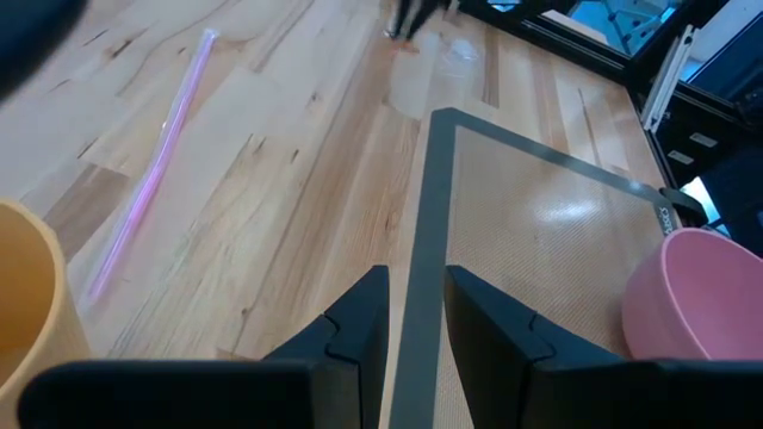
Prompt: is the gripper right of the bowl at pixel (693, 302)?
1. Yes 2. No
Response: 2. No

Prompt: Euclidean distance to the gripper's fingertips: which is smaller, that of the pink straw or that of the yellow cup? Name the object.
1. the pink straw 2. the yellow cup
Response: 2. the yellow cup

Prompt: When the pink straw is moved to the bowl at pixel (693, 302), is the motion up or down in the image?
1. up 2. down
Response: 2. down

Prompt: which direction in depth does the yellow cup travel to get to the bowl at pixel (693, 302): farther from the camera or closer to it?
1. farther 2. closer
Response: 1. farther

